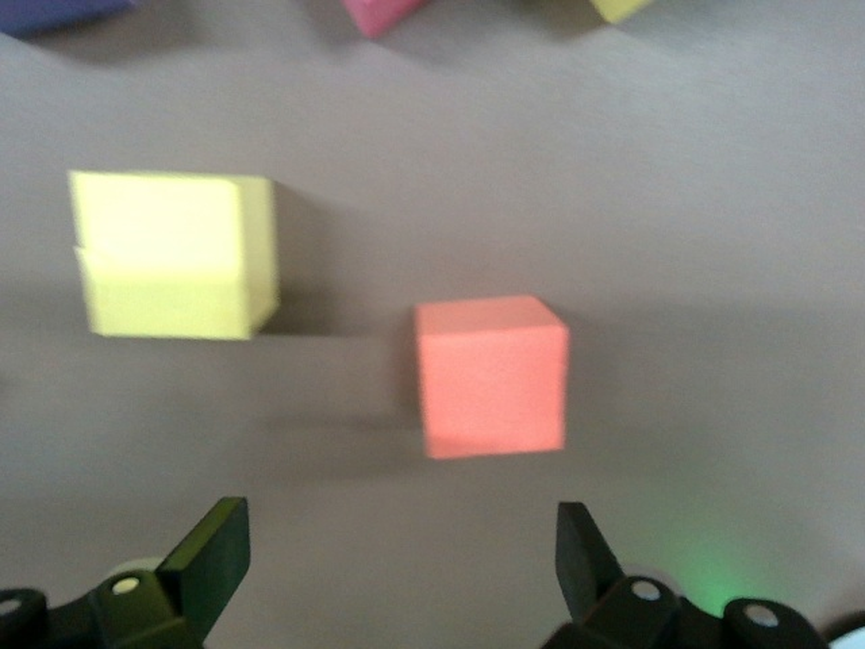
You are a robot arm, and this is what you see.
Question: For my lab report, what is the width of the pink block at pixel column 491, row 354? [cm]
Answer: I'd say 6.4cm.

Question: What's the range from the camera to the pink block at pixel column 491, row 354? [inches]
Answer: It's 8.9in away.

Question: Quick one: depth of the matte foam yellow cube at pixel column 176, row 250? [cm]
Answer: It's roughly 20.1cm from the lens.

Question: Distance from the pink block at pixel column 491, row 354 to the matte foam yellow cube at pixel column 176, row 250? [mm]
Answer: About 133mm apart.

